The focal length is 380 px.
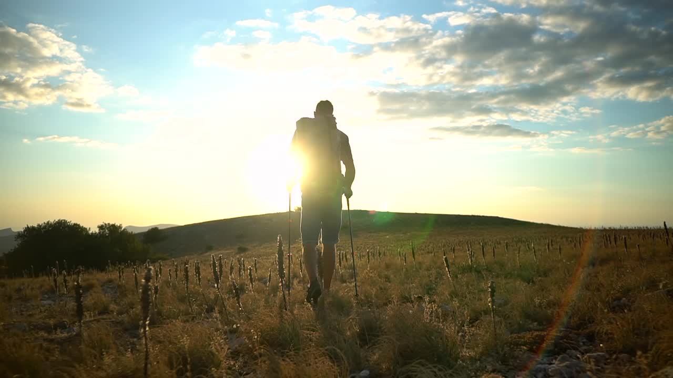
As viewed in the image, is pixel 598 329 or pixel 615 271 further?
pixel 615 271

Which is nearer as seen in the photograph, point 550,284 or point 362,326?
point 362,326

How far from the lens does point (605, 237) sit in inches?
775

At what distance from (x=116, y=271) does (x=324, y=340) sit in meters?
20.0

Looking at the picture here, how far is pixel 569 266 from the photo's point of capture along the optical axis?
27.6ft

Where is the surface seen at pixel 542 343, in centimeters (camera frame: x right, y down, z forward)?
(177, 133, 326)

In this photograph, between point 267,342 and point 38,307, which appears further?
point 38,307

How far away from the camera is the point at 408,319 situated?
330 centimetres

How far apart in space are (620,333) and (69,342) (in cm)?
526

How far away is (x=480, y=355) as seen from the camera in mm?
3049

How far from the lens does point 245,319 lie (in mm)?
4379

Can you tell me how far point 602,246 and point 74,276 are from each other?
2053cm

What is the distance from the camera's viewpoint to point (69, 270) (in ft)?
85.4

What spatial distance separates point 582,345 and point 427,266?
764cm

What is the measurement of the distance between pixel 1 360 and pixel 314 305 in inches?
121

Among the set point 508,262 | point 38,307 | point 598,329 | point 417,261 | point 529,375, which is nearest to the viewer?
point 529,375

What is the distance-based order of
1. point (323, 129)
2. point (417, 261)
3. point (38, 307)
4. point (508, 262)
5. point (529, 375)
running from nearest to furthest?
1. point (529, 375)
2. point (323, 129)
3. point (38, 307)
4. point (508, 262)
5. point (417, 261)

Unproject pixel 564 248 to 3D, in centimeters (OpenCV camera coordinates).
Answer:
(933, 244, 1545)

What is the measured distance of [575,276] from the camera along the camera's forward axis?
645cm

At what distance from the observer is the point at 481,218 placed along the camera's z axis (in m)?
67.4

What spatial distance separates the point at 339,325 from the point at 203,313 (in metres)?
2.89

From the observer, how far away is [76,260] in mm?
30078

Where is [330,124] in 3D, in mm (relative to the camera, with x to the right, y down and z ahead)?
(-80, -945, 5504)
